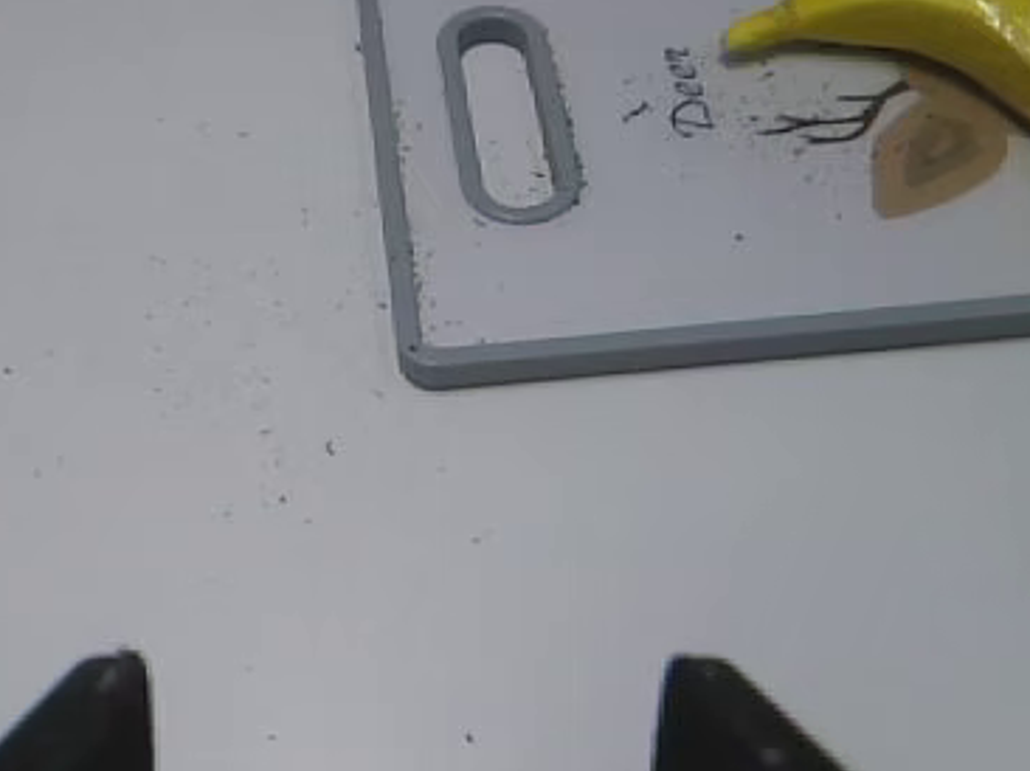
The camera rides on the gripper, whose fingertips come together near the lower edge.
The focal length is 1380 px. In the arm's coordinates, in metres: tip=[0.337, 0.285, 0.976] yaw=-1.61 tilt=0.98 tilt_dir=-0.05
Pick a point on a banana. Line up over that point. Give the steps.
Banana: at (961, 9)
Spot straight below the gripper: below the picture
Offset right in the picture ≈ 0.190 m
Offset up in the picture ≈ 0.327 m
Picture right, in the arm's axes = (cos(yaw), sin(yaw)) = (cos(-1.61), sin(-1.61)) = (-0.039, -0.999)
Picture up, in the arm's axes = (-sin(yaw), cos(yaw)) = (0.999, -0.039)
Move = offset right * picture right + offset up * picture up = 0.190 * (-0.039, -0.999) + 0.327 * (0.999, -0.039) = (0.319, -0.203) m
Target = tip + move = (0.337, 0.285) + (0.319, -0.203) = (0.656, 0.082) m
Distance to move = sqrt(0.319^2 + (-0.203)^2) = 0.378 m
Lined up before the move (within 0.02 m)? 0.378 >= 0.02, so no
